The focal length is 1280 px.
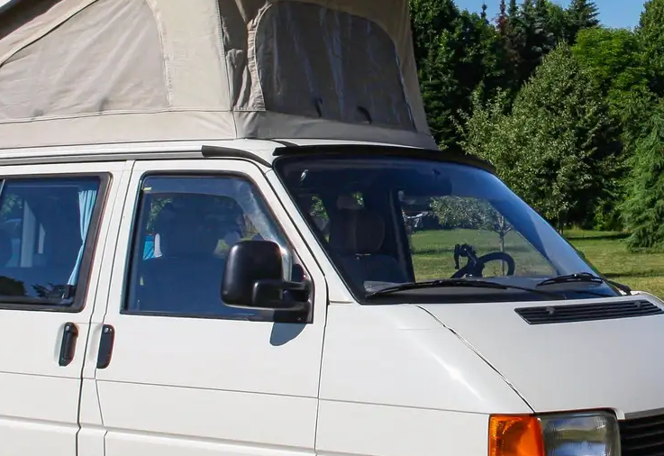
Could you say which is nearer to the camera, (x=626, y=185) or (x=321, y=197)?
(x=321, y=197)

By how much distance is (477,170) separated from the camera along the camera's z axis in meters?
6.20

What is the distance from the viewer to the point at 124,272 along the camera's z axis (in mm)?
5518

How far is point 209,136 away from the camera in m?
5.89

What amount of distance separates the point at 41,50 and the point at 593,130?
2081 inches

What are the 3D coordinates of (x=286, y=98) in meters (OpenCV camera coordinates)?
(-0.22, -0.63, 6.25)

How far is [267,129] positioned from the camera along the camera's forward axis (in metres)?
6.01

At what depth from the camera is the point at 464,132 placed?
149 ft

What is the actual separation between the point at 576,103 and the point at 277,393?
5365 cm

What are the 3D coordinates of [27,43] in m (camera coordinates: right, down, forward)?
(-1.59, -0.96, 6.87)

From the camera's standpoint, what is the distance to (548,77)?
5719cm

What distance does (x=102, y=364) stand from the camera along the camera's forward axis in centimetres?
543

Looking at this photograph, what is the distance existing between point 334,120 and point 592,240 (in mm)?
52386

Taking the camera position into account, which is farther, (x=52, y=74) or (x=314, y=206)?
(x=52, y=74)

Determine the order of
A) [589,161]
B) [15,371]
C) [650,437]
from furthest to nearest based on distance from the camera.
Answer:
1. [589,161]
2. [15,371]
3. [650,437]

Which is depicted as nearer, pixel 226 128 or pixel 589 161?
pixel 226 128

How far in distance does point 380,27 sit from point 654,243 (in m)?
38.9

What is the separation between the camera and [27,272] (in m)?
5.93

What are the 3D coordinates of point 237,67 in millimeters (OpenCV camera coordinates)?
(-439, -752, 6053)

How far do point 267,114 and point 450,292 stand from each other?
1.54m

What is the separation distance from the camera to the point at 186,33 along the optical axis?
6220 mm

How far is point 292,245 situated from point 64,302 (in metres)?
1.21

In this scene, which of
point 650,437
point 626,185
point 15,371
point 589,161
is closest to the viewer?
point 650,437
